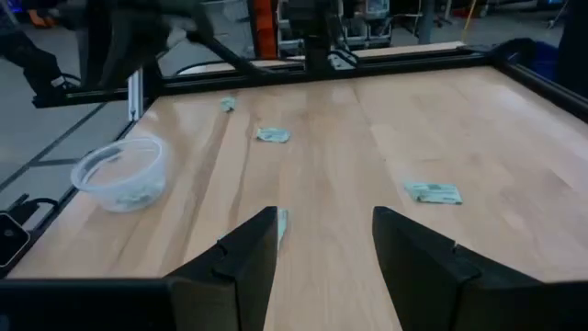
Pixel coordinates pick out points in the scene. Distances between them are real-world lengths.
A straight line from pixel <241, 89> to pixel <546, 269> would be 57 cm long.
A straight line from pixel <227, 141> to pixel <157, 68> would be 30 cm long.
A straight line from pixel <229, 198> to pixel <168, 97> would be 40 cm long.
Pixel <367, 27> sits 211 cm from the camera.
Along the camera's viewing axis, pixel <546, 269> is 25 cm out.
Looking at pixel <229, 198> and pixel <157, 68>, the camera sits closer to pixel <229, 198>.
